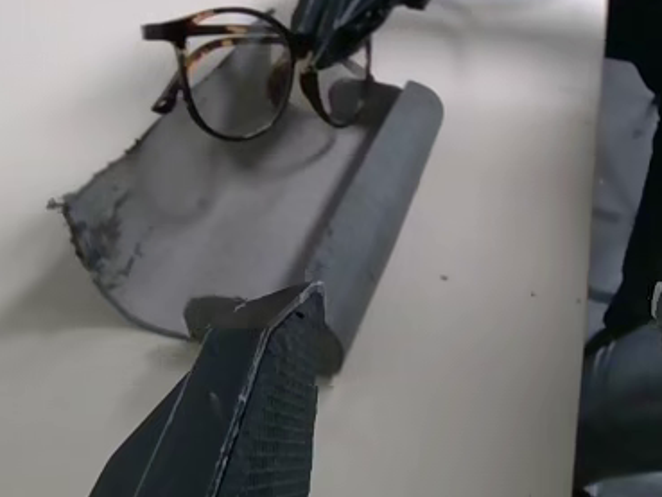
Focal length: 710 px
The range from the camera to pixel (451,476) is 223 mm.
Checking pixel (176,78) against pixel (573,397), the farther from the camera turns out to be pixel (176,78).
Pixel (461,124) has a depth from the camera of 355 mm.
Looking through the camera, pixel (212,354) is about 78 mm away.
